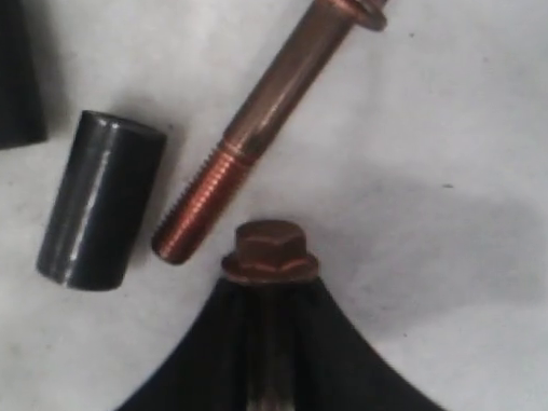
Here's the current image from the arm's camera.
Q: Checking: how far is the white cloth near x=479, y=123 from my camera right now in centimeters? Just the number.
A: 11.5
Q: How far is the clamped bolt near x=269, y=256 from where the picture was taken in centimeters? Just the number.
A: 10.7
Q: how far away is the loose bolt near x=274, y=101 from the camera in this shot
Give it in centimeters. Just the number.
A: 9.9
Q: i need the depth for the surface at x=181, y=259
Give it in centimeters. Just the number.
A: 10.8
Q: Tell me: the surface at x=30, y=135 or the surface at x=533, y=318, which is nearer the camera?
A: surface at x=30, y=135
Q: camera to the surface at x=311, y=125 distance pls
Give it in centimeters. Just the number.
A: 11.3
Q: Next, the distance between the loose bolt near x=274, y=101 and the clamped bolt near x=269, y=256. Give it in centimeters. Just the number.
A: 3.1
